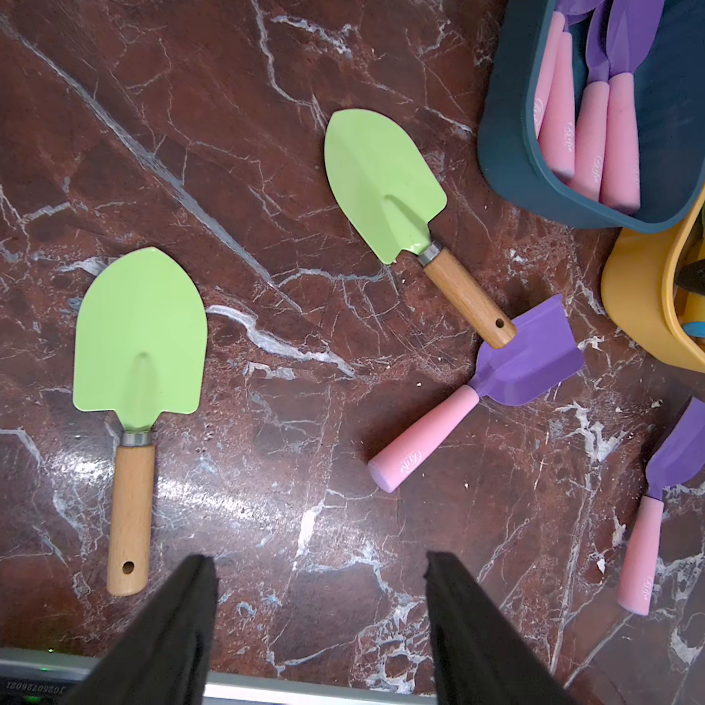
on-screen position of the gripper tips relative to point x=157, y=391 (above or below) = below
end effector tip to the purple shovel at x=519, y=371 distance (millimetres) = 289
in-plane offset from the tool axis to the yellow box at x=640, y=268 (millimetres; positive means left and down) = (-253, -3)
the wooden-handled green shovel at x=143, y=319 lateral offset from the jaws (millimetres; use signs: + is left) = 109
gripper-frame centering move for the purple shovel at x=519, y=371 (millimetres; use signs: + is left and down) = (-167, 75)
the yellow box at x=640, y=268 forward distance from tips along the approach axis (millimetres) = 241
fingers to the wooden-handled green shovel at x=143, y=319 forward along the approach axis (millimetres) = 165
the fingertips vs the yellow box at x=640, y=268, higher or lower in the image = lower
